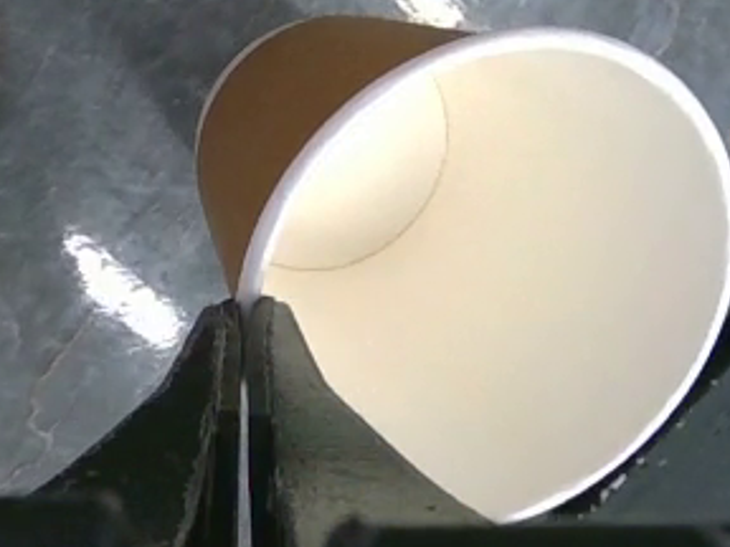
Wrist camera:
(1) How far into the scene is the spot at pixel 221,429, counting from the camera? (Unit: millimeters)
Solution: Around 98 mm
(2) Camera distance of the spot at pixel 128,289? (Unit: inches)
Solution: Around 10.4 in
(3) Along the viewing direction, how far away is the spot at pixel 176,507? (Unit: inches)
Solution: Around 3.0 in
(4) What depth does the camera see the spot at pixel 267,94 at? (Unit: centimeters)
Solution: Around 19.4 cm
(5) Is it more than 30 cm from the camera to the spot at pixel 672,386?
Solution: No
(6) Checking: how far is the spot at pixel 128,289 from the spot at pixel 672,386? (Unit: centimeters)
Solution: Around 14.4 cm
